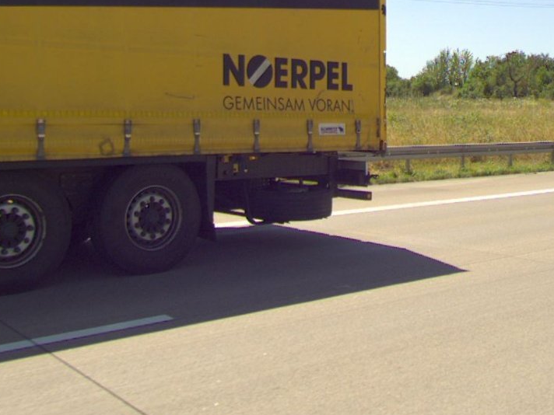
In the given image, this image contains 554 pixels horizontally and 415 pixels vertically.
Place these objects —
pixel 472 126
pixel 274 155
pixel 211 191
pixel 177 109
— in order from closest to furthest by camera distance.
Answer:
pixel 177 109 → pixel 211 191 → pixel 274 155 → pixel 472 126

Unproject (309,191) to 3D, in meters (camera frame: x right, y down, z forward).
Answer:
(0.37, -0.18, 8.68)

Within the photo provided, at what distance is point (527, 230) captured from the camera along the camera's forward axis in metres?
9.65

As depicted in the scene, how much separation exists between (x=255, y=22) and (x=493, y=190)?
26.3 feet

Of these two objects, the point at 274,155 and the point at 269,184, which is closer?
the point at 274,155

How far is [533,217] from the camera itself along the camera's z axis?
10.7 m

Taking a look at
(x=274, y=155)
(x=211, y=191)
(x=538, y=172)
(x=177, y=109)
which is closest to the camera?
(x=177, y=109)

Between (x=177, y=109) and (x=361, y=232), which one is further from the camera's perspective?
(x=361, y=232)

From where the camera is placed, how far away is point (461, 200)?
12.7m

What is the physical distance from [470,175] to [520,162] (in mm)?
3100

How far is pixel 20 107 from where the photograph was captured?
6.38 m

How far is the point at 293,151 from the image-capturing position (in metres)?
8.87

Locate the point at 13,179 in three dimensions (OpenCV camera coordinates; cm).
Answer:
(-230, -25, 695)

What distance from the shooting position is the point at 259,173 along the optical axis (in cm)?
865

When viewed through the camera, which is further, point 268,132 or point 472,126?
point 472,126

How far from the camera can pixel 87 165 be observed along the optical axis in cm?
746

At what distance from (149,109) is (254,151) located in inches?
55.5

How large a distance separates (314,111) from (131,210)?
215 cm

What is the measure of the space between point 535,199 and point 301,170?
5684mm

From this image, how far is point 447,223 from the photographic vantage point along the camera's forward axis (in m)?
10.1

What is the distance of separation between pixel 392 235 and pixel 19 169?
4.41 meters

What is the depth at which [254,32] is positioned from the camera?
7.77 m

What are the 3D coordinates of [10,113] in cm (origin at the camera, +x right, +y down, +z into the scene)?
(-214, -75, 636)
